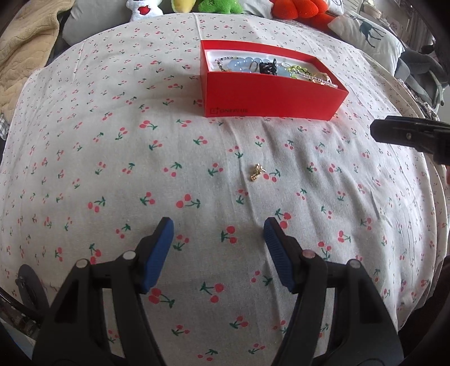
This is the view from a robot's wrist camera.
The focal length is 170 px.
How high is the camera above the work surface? roughly 12.5 centimeters
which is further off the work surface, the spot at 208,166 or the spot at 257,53 the spot at 257,53
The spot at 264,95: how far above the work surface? roughly 2.5 centimeters
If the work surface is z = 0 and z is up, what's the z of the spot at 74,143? roughly 0.0 centimeters
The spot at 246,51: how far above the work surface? roughly 3.8 centimeters
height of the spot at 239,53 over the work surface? roughly 3.6 centimeters
